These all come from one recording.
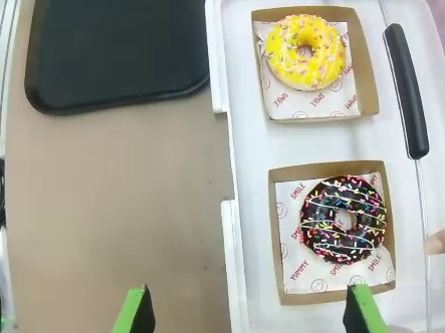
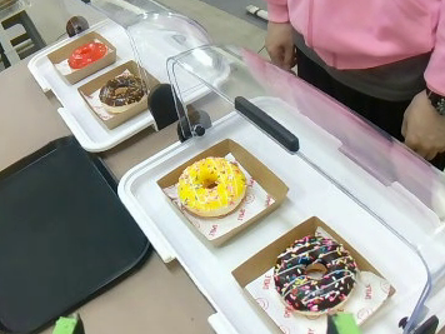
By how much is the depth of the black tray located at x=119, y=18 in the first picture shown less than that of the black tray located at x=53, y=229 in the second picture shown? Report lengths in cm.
19.8 centimetres
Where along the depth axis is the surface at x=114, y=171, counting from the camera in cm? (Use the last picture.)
~71.0 centimetres
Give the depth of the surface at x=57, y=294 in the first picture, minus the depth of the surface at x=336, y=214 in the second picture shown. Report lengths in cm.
-17.3 centimetres
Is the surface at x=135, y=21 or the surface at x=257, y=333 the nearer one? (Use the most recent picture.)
the surface at x=257, y=333
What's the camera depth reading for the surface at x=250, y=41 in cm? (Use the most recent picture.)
~245.3 centimetres
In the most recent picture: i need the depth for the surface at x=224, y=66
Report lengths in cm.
~57.1 centimetres
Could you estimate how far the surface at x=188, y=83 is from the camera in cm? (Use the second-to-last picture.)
~42.6 centimetres
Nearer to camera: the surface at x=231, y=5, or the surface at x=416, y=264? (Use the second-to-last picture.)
the surface at x=416, y=264
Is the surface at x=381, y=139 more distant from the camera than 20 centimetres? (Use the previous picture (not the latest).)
yes
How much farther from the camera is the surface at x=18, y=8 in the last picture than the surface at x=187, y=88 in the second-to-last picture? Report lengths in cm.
172.5 centimetres
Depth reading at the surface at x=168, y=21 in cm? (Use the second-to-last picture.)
~44.4 centimetres
